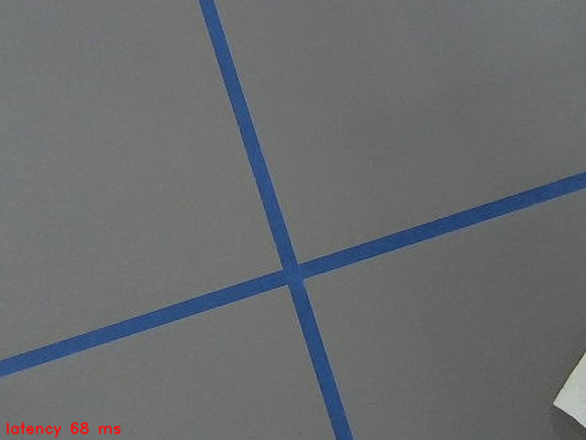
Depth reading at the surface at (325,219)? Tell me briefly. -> Estimated at 40.2 centimetres.
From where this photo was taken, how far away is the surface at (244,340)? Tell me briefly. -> It's about 39.4 centimetres away.
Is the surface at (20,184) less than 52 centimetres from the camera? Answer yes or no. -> Yes.
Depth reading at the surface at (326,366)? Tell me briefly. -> Estimated at 39.0 centimetres.
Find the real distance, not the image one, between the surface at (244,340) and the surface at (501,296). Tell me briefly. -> roughly 16.1 centimetres
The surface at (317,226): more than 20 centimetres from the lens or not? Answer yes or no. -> Yes.
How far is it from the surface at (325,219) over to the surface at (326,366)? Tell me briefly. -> That's roughly 9.1 centimetres.
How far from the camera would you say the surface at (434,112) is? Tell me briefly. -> It's about 40.8 centimetres away.
